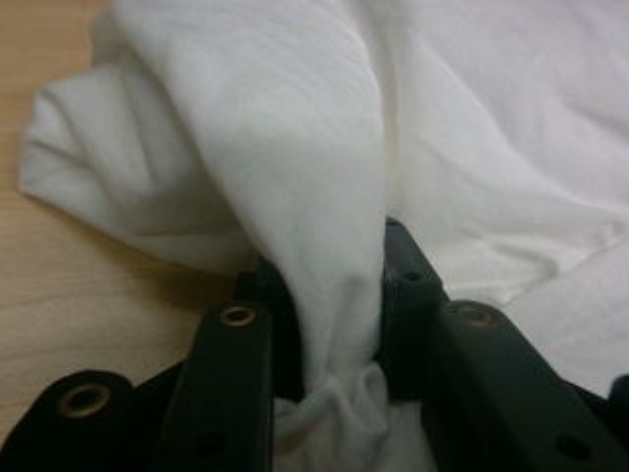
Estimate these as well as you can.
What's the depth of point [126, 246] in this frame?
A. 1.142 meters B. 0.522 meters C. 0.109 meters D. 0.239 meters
C

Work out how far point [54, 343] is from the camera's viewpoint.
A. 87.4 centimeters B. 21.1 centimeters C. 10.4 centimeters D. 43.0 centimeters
C

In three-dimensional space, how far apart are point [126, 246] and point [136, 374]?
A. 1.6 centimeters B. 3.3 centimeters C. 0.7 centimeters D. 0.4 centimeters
B

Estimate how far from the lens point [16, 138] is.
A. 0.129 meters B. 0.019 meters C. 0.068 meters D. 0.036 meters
A

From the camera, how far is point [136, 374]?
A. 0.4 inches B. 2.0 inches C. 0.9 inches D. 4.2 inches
D

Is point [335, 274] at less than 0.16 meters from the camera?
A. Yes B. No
A

